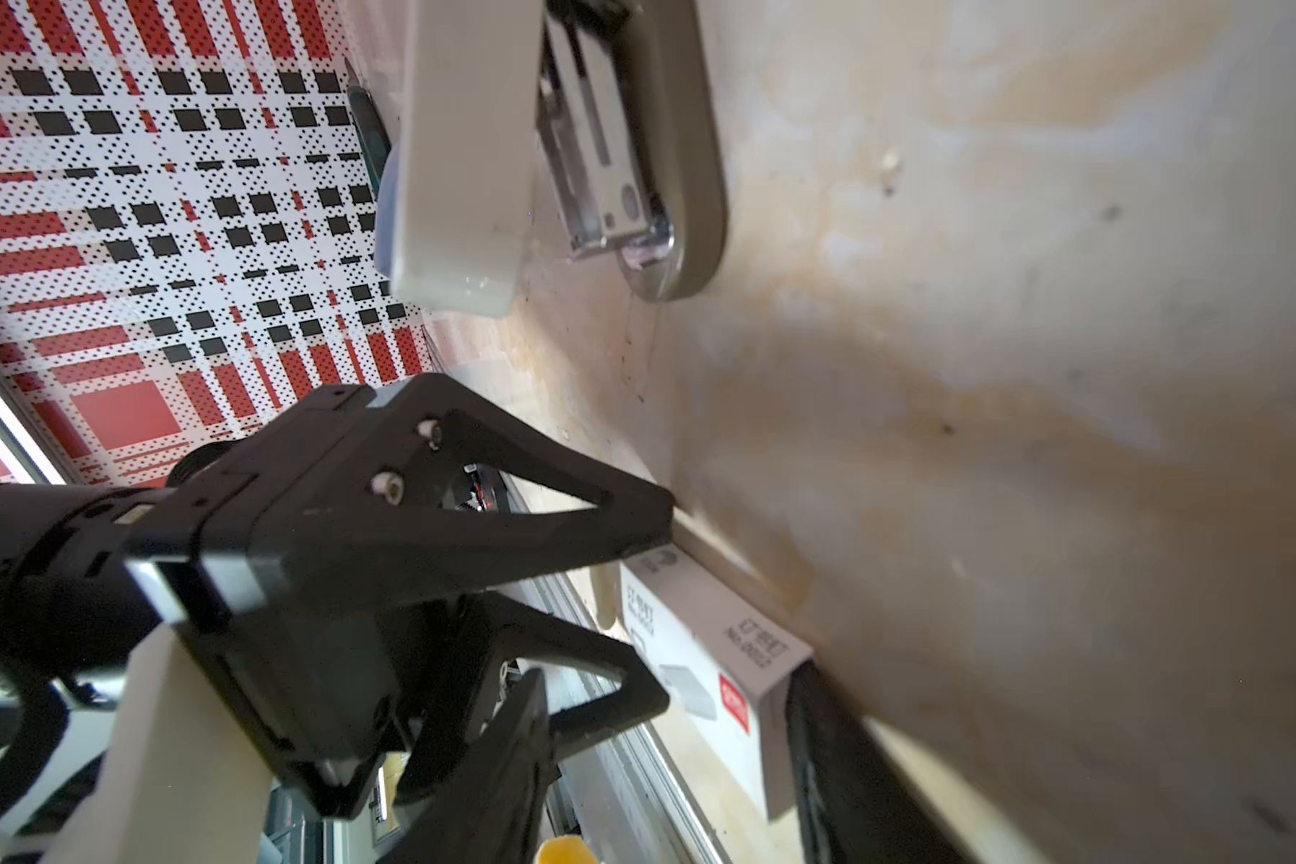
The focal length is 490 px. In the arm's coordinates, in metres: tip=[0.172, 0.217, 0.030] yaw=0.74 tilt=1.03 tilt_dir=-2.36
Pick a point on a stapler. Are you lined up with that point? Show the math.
Stapler: pixel (596, 164)
Where the gripper would land if lowered vertically: (702, 671)
Offset right in the picture ≈ -0.025 m
Offset up in the picture ≈ 0.087 m
Picture right, in the arm's axes = (cos(yaw), sin(yaw)) = (cos(0.74), sin(0.74)) = (0.738, 0.674)
Picture up, in the arm's axes = (-sin(yaw), cos(yaw)) = (-0.674, 0.738)
Move = offset right × picture right + offset up × picture up = -0.025 × (0.738, 0.674) + 0.087 × (-0.674, 0.738) = (-0.077, 0.047) m
Target = tip + move = (0.172, 0.217) + (-0.077, 0.047) = (0.095, 0.264) m
Length of the move = √((-0.077)² + 0.047²) = 0.090 m
Lined up (within 0.02 m)? 0.090 ≥ 0.02, so no
